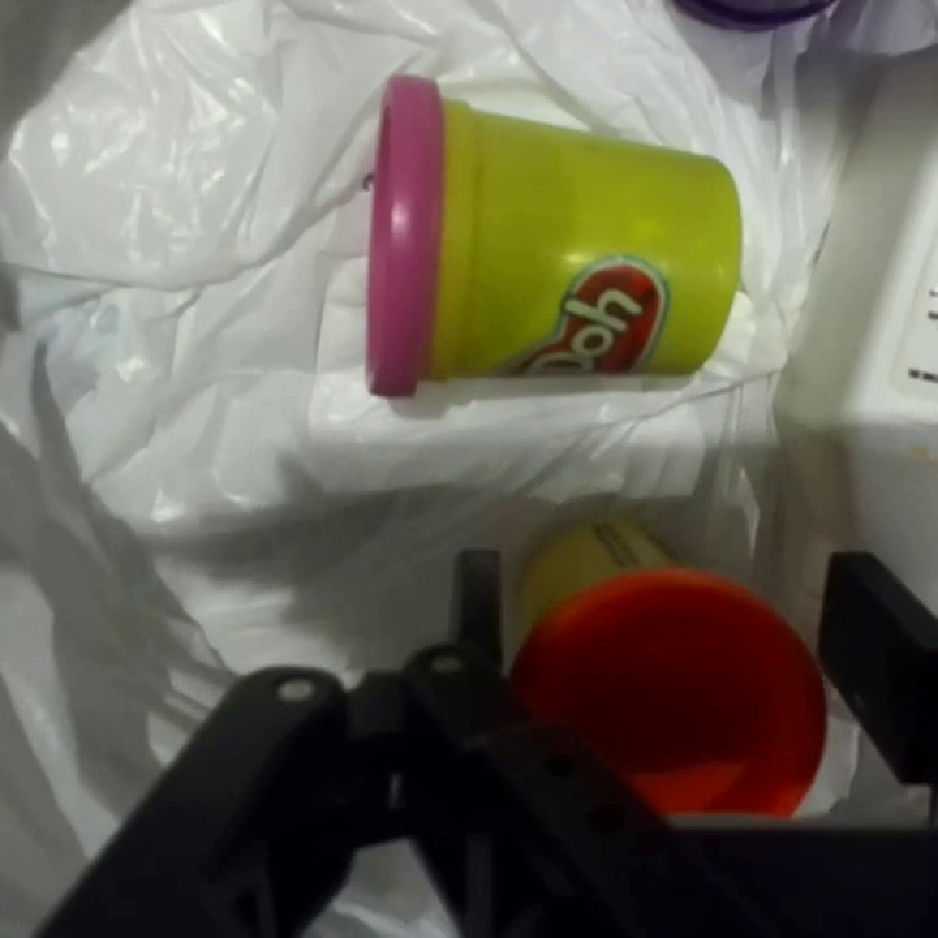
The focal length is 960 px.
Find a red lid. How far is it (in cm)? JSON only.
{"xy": [666, 662], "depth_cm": 14.8}
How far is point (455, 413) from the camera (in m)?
0.18
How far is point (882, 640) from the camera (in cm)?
14.4
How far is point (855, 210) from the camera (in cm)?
16.7
